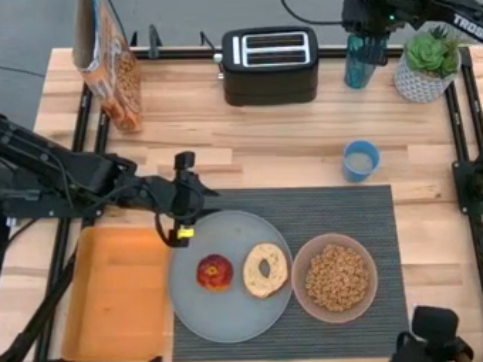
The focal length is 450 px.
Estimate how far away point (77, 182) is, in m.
0.744
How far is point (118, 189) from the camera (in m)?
0.763
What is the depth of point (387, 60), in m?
0.886
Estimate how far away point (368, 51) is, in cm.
87.9
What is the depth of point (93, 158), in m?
0.764
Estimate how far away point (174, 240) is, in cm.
83.6
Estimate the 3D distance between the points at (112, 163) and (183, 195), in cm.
13.3
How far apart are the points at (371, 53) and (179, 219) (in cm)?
48.8
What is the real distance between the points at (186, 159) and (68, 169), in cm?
21.2
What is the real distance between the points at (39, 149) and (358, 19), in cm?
60.0
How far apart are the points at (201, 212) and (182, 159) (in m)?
0.108
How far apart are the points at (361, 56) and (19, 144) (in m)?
0.618
